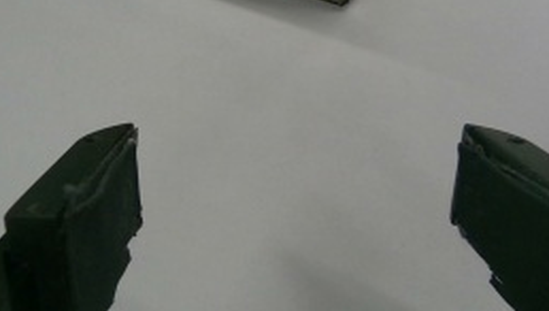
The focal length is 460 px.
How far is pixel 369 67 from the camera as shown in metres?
0.199

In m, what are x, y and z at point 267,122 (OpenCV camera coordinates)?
(-0.003, -0.013, 0.184)

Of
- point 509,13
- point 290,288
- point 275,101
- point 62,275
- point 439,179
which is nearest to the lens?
point 62,275

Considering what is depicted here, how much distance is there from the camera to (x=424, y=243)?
0.155 metres

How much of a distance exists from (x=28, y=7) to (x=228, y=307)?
0.613 ft

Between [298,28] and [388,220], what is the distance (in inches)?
3.97

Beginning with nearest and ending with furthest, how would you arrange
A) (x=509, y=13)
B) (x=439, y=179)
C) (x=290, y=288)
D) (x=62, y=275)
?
(x=62, y=275) → (x=290, y=288) → (x=439, y=179) → (x=509, y=13)

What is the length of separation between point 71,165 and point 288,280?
0.293 ft

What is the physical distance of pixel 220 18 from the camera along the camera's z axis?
0.220 metres

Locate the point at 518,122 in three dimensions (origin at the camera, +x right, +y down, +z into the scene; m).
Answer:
(0.094, -0.013, 0.182)

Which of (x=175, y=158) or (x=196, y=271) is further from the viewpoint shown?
(x=175, y=158)

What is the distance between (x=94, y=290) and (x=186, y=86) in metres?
0.132

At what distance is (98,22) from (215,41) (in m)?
0.061

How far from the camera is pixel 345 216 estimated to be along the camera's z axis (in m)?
0.161

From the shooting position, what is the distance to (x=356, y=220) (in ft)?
0.526

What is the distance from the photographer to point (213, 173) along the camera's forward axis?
171 millimetres

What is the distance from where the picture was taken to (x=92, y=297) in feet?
0.241

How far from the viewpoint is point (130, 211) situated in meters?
0.091

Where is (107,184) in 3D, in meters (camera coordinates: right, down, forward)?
(-0.028, 0.005, 0.078)

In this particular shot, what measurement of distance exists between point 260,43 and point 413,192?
0.095 metres

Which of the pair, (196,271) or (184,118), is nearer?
(196,271)

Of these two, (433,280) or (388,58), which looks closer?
(433,280)

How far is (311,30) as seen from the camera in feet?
0.698
